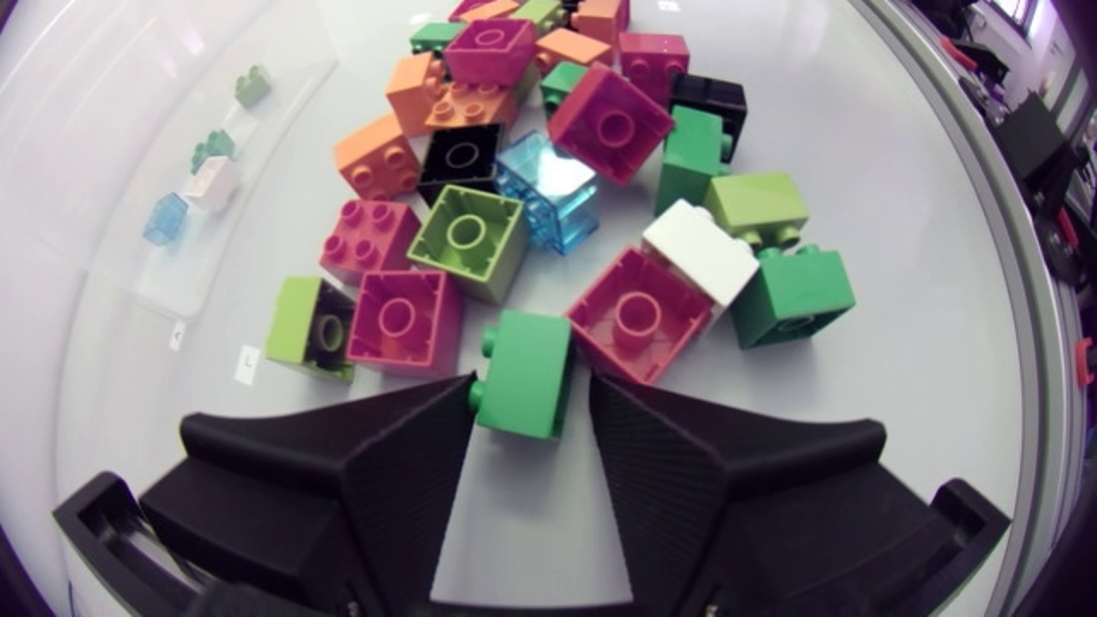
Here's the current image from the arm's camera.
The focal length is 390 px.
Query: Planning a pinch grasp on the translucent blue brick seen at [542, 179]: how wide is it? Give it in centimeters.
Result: 2.5
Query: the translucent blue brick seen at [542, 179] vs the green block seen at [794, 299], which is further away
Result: translucent blue brick
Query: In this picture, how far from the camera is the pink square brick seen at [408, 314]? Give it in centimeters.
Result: 12.5
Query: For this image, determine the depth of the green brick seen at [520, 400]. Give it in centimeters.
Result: 9.3
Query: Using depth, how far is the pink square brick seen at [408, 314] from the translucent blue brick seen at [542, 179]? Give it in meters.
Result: 0.062
